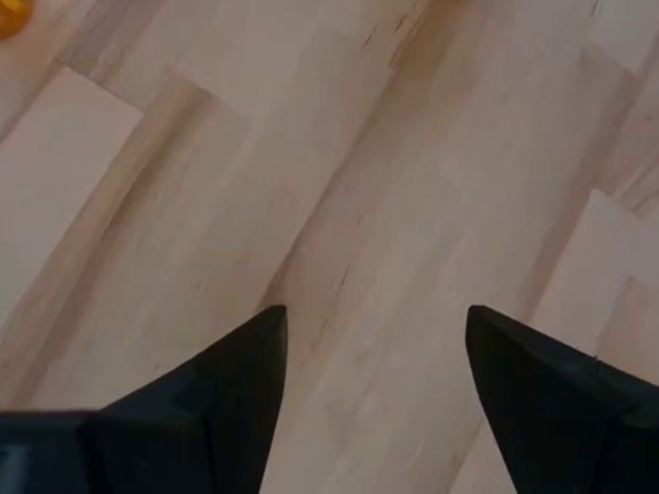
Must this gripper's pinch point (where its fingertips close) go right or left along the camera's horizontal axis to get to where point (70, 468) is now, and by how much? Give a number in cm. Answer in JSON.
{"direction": "left", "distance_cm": 3.3}

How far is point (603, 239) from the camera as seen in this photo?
26.2cm

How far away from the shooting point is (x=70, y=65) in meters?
0.207

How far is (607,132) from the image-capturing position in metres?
0.267

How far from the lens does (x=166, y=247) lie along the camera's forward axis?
0.695 feet

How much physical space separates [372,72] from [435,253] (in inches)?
4.06

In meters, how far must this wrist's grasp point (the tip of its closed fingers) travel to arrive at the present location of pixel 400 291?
0.128

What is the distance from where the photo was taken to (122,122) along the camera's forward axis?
0.211 m

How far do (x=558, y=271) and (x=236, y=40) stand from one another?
0.712 ft

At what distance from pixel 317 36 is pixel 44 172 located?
0.147m

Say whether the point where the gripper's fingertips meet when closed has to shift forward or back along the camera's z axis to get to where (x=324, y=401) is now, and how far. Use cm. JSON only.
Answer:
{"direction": "forward", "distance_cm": 11.4}

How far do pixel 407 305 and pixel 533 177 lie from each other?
107 millimetres

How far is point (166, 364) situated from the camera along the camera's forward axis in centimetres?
20.9

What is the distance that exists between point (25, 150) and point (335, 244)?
14.8 cm

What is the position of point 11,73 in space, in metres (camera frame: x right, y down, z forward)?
(-0.142, -0.078, 0.202)

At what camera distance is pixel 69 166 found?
0.205 meters

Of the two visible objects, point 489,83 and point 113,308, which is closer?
point 113,308

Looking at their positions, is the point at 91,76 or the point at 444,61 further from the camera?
the point at 444,61

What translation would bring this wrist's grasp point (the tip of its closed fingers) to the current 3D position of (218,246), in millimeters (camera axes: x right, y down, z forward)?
(-66, -20, 108)

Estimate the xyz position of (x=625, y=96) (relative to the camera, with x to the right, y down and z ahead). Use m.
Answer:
(0.185, -0.094, 0.271)

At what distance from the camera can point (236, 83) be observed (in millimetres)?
223

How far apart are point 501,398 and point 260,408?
0.155 feet

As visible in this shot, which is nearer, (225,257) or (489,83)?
(225,257)

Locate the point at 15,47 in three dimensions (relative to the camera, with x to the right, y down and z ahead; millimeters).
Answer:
(-141, -90, 203)

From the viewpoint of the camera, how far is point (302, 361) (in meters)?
0.222
